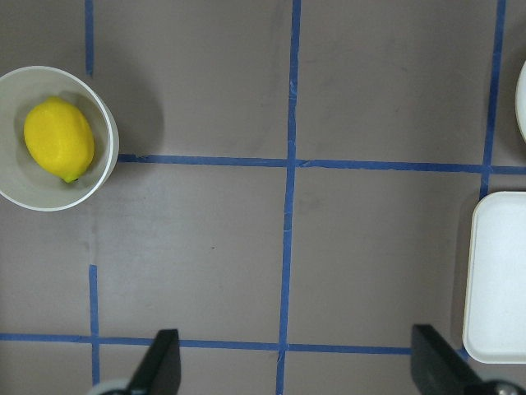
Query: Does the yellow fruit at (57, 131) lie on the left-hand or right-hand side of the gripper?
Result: Left.
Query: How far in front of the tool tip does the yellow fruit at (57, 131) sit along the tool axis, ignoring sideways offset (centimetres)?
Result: About 26.6 centimetres.
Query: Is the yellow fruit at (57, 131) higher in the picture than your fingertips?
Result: Yes.
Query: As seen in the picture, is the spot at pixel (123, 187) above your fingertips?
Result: Yes.
